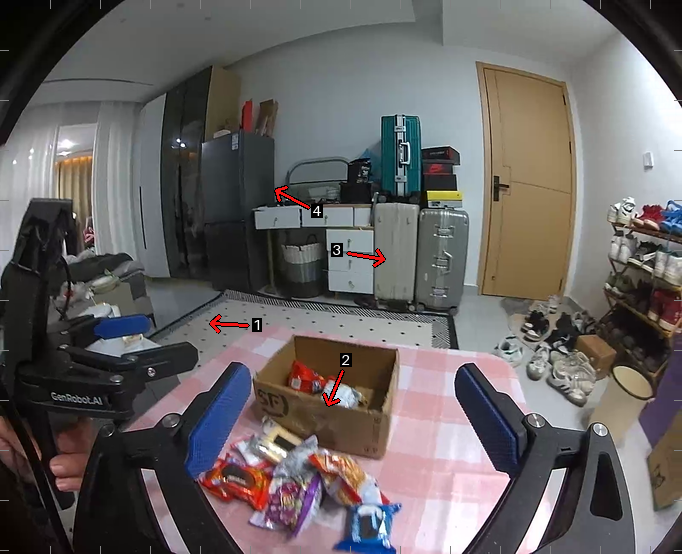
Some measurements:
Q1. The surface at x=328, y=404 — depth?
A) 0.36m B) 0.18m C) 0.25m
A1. A) 0.36m

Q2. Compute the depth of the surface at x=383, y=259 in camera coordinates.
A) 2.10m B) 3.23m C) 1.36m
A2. A) 2.10m

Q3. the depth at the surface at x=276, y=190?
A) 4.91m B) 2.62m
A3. B) 2.62m

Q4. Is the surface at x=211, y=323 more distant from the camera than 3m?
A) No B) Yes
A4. A) No

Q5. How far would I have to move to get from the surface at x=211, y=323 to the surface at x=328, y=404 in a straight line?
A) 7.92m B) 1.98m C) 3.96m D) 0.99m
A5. B) 1.98m

